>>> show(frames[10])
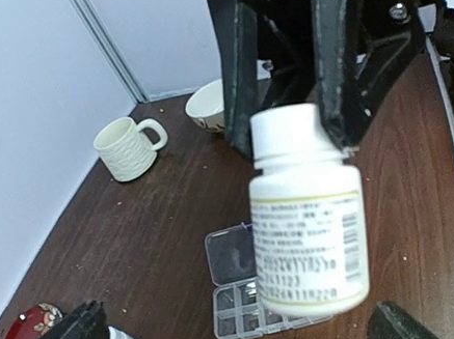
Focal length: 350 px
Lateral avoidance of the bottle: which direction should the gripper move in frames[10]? left
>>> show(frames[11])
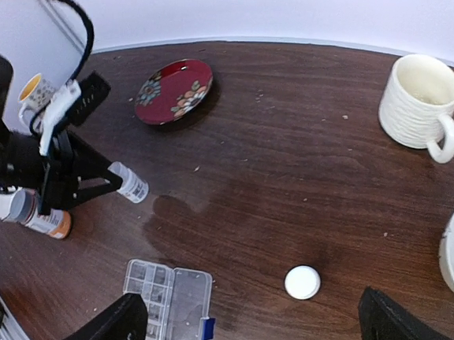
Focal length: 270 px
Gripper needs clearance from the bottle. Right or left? right
